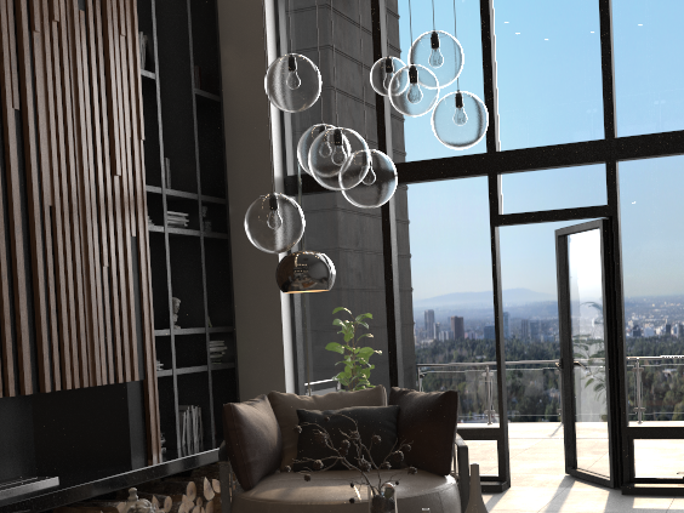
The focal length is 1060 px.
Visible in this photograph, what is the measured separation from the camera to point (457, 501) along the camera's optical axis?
19.6 feet

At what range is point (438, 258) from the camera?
27.0ft

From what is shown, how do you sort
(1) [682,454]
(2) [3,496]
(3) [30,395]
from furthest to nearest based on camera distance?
(1) [682,454] > (3) [30,395] > (2) [3,496]

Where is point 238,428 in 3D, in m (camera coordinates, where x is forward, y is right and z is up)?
(6.00, -0.59, -0.99)

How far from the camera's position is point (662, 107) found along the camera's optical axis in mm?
7655

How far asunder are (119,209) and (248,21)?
7.93ft

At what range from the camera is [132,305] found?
6.94m

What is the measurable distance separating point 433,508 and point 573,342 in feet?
9.96

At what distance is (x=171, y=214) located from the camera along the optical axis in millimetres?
7955

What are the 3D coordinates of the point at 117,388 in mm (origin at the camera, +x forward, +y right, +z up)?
(6853, -1469, -863)

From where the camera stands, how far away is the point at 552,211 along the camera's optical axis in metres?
7.81

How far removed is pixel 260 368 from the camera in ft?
27.9

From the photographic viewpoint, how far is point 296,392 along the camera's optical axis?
8.54 metres

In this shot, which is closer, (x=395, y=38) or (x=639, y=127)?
(x=639, y=127)

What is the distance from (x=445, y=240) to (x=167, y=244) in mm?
2115

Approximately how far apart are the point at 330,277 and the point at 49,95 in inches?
82.4

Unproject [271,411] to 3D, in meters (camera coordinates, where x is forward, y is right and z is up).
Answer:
(6.56, -0.44, -0.97)

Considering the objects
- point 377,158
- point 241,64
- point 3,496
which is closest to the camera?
point 377,158

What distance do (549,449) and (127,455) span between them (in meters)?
4.71

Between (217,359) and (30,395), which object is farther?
(217,359)

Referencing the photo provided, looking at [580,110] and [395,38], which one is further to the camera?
[395,38]

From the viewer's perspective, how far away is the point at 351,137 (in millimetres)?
4050

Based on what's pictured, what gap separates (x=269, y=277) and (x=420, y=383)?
1466 mm
